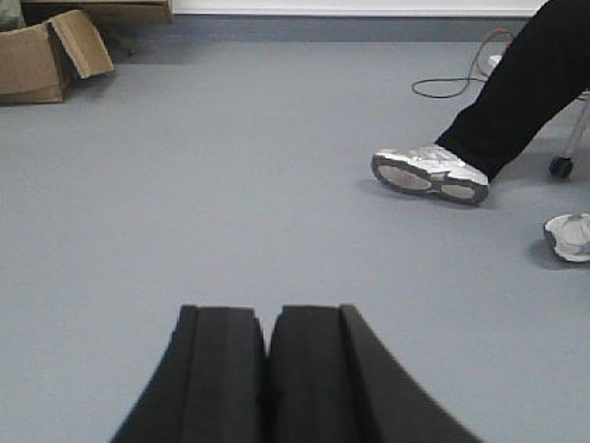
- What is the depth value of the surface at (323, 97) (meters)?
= 2.30
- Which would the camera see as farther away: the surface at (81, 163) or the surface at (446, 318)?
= surface at (81, 163)
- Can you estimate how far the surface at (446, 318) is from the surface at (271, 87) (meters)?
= 1.17
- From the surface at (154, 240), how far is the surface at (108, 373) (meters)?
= 0.41
